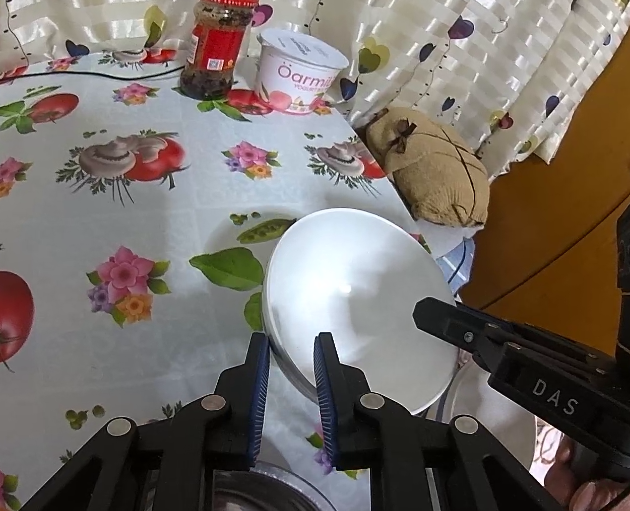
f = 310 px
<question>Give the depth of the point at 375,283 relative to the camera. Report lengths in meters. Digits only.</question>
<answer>0.19</answer>
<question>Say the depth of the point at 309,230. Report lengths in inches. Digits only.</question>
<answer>6</answer>
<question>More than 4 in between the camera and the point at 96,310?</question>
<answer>yes</answer>
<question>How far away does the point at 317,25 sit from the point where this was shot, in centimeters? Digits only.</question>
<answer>39</answer>
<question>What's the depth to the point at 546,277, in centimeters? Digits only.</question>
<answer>70</answer>
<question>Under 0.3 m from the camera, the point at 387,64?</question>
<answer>no</answer>
